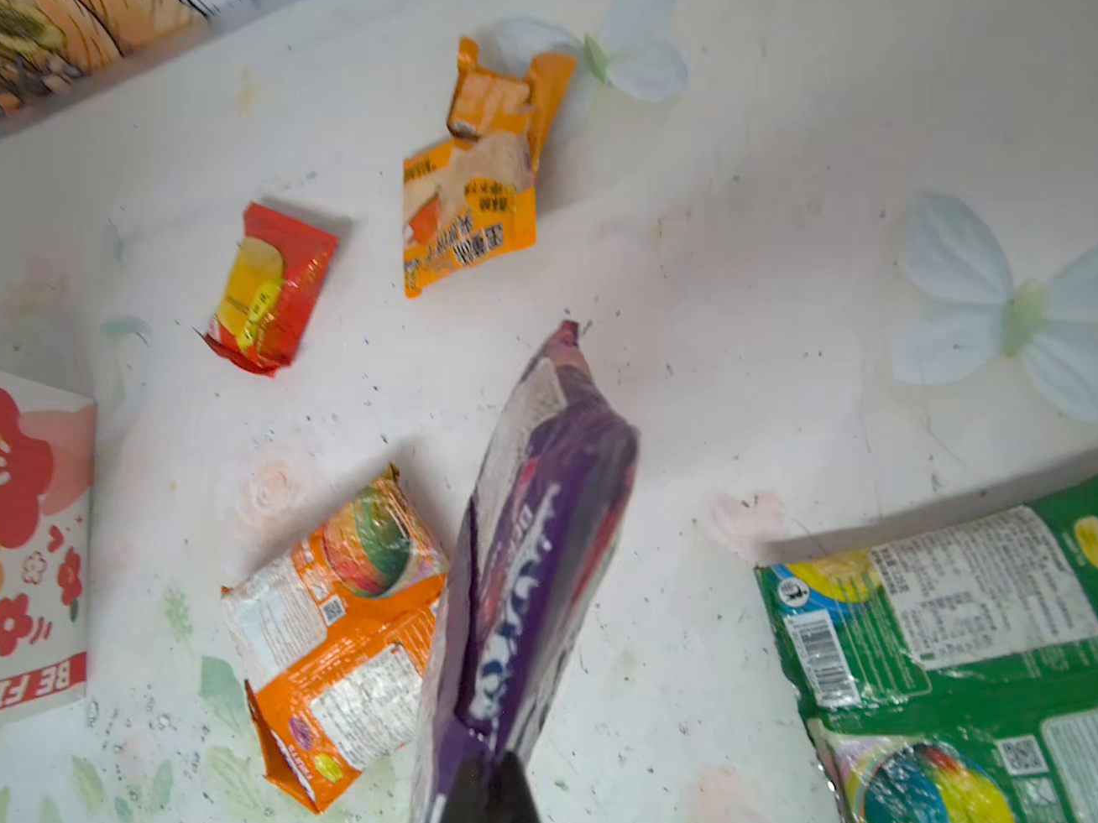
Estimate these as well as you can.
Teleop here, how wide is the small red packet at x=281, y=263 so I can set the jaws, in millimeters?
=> Close to 53 millimeters.
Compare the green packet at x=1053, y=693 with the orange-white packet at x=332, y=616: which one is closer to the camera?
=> The green packet is in front.
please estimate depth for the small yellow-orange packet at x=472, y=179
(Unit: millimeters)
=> About 293 millimeters from the camera.
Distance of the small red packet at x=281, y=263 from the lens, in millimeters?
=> Estimated at 350 millimeters.
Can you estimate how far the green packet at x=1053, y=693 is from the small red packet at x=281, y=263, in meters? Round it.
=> Around 0.41 meters, point to point.
